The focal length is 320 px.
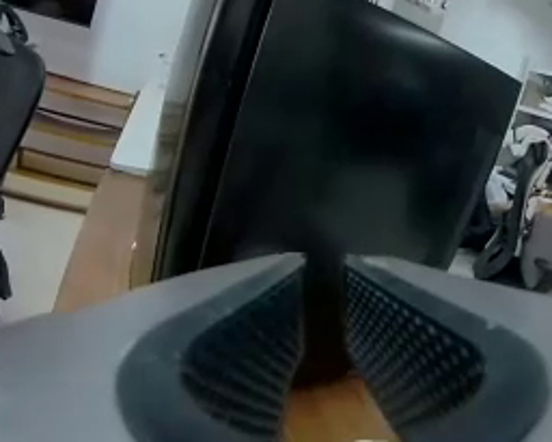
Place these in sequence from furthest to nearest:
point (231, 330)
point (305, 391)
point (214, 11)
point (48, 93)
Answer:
1. point (48, 93)
2. point (305, 391)
3. point (214, 11)
4. point (231, 330)

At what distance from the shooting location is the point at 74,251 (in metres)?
0.547

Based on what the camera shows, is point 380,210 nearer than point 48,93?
Yes

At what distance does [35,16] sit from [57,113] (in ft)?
1.787

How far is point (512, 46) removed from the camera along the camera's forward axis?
231.3cm

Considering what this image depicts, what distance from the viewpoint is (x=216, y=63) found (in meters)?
0.203

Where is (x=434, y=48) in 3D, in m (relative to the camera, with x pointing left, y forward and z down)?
(-0.143, 0.240, -0.147)

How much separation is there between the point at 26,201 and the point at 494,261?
2.381 m

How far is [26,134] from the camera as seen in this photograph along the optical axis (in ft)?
5.080

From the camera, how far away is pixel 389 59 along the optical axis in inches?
9.16

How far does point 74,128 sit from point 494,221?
277.4 cm

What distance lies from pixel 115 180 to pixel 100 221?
0.177m

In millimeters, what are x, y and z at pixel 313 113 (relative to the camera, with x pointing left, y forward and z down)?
(-29, 240, -82)

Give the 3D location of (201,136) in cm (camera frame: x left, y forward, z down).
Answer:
(5.5, 23.0, -5.8)

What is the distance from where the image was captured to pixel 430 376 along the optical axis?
8.6cm

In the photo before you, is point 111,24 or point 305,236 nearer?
point 305,236

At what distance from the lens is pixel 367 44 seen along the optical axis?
220 mm

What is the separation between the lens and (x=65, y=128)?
159.2 cm

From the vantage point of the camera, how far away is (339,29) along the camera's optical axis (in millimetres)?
207

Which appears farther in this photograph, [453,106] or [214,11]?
[453,106]

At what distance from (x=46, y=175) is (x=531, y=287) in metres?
2.526

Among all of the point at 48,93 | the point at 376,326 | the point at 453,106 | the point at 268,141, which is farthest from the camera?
the point at 48,93

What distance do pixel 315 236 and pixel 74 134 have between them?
178.5 centimetres
